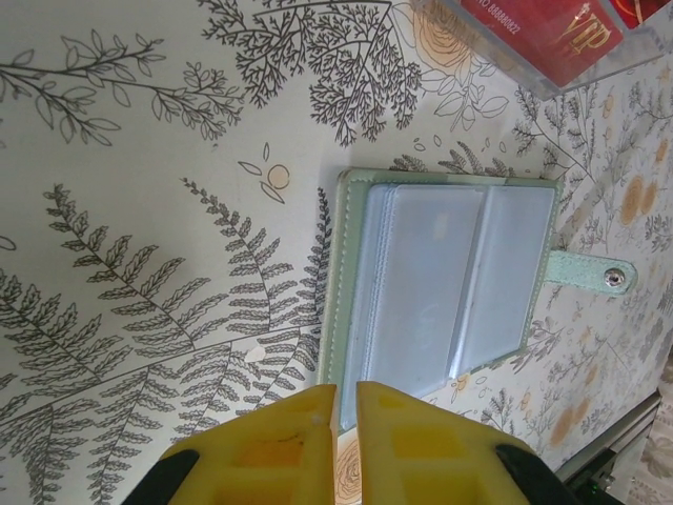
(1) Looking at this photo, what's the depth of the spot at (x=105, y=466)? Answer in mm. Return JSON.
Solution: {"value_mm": 113}
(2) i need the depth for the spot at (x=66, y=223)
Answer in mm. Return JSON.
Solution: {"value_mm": 92}
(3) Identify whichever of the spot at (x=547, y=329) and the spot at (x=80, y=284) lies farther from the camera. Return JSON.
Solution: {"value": "spot at (x=547, y=329)"}
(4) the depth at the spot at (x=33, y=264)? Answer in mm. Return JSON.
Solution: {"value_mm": 90}
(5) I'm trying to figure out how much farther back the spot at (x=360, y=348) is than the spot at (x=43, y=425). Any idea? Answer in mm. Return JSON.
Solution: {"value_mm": 51}
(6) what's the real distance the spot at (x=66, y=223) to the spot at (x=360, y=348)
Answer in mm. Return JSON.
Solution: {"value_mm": 100}
